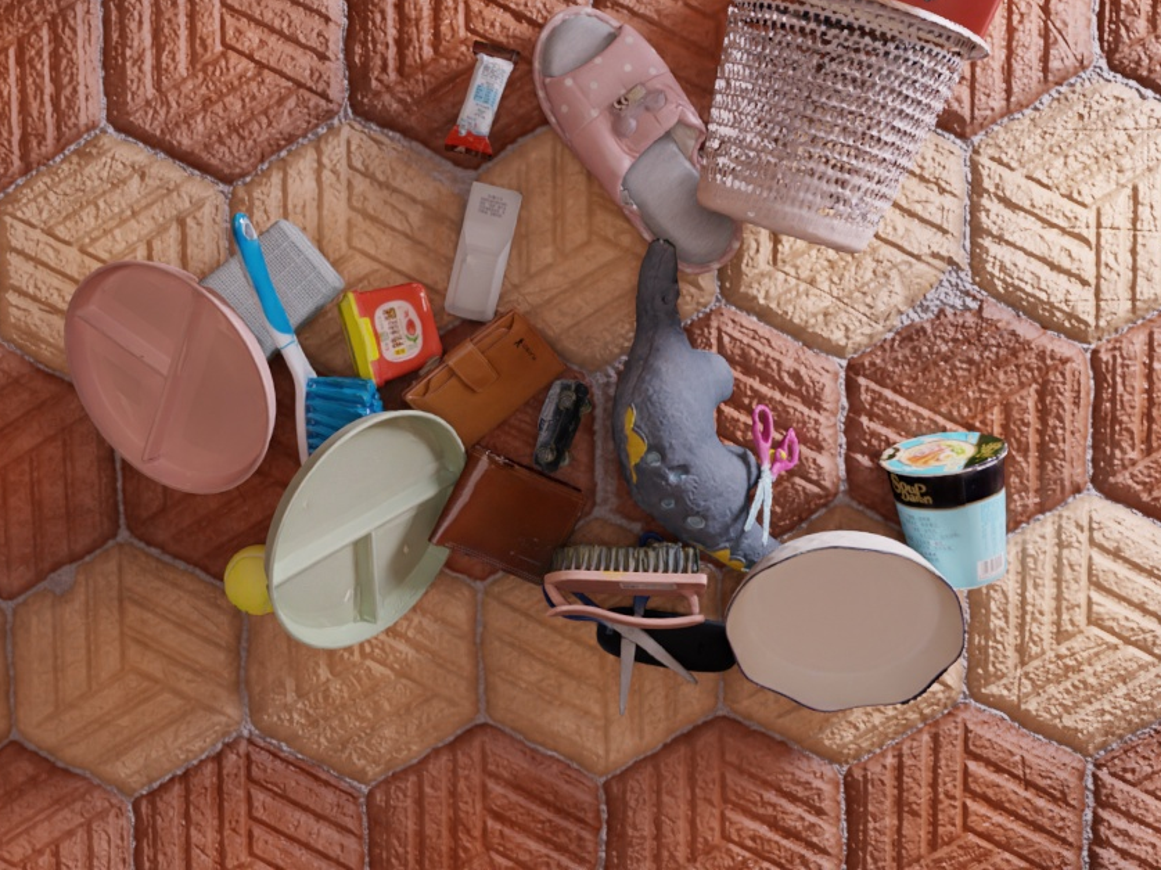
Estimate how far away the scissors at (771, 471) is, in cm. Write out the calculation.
Opposite edges: (772, 414), (762, 541)
Physical size across the line of sight: about 11.4 cm
Size in pixels = sqrt((772 - 762)^2 + (541 - 414)^2) = 127 px
Focal length: about 1270 px
Depth = focal length * physical size / size in pixels = 1270 * 11.4 / 127 = 114.0 cm
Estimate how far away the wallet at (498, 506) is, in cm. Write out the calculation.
Opposite edges: (451, 492), (568, 540)
Physical size across the line of sight: about 11.6 cm
Size in pixels = sqrt((568 - 451)^2 + (540 - 492)^2) = 126 px
Depth = focal length * physical size / size in pixels = 1270 * 11.6 / 126 = 116.9 cm
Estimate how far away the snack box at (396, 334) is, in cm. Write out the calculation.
Opposite edges: (357, 291), (382, 385)
Physical size across the line of sight: about 9.0 cm
Size in pixels = sqrt((382 - 357)^2 + (385 - 291)^2) = 97 px
Depth = focal length * physical size / size in pixels = 1270 * 9.0 / 97 = 117.8 cm
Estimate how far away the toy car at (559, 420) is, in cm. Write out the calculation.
Opposite edges: (579, 379), (539, 469)
Physical size across the line of sight: about 9.2 cm
Size in pixels = sqrt((579 - 539)^2 + (469 - 379)^2) = 98 px
Depth = focal length * physical size / size in pixels = 1270 * 9.2 / 98 = 119.2 cm
